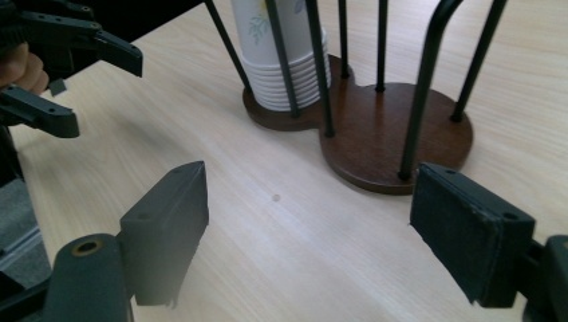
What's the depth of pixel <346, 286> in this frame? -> Somewhere near 6.4 inches.
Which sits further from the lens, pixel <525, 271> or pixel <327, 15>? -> Pixel <327, 15> is further away.
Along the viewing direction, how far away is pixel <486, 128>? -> 8.2 inches or so.
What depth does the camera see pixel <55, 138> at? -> Somewhere near 13.0 inches.
